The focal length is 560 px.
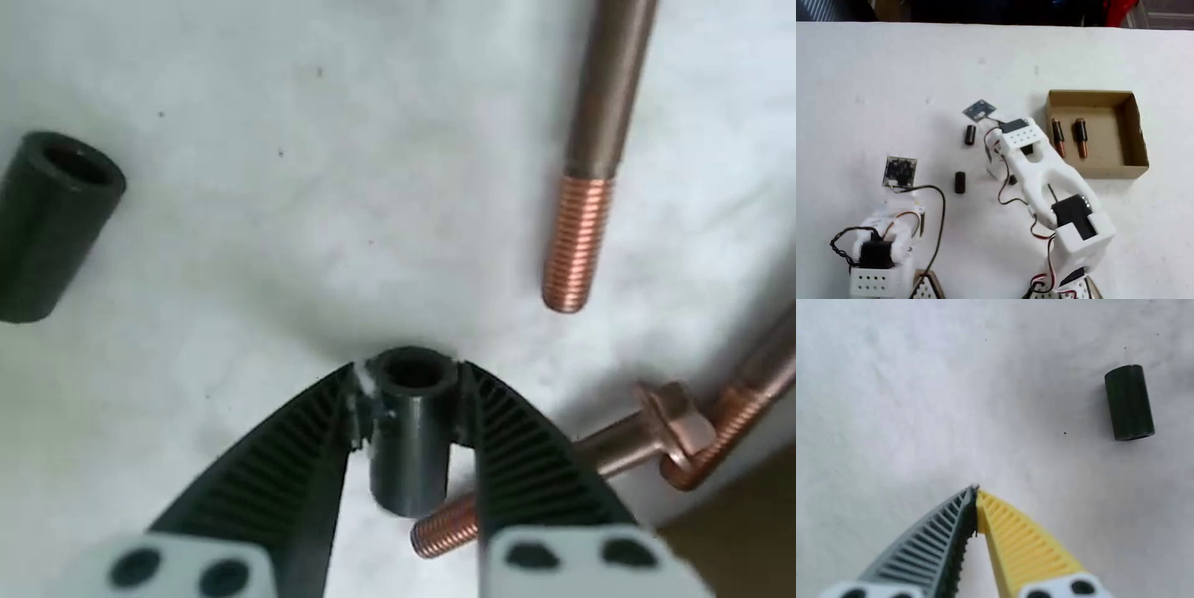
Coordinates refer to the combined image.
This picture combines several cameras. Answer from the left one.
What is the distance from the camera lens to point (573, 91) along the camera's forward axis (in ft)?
0.366

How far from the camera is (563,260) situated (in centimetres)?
11.9

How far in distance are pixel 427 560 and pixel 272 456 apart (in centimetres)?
8.8

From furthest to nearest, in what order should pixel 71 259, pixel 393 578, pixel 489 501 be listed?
pixel 393 578 > pixel 71 259 > pixel 489 501

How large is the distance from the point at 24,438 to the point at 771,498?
18.8 cm

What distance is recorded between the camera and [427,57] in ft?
0.357

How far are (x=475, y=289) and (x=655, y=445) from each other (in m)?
0.057

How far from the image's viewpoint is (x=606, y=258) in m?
0.126

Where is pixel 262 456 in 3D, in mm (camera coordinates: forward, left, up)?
(100, 26, -28)

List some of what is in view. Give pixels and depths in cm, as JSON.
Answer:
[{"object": "copper bolt", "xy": [595, 164], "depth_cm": 10.8}, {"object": "held sleeve", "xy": [411, 455], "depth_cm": 12.3}]

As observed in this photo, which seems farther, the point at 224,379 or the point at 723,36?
the point at 224,379

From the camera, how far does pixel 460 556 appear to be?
166 millimetres

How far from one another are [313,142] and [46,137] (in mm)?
50

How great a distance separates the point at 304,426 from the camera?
0.109 metres

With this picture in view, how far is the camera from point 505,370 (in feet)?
0.458

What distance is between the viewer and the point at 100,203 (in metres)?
0.110

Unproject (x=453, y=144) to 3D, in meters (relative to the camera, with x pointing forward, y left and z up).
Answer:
(0.116, -0.009, 0.032)

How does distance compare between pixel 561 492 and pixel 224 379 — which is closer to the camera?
pixel 561 492
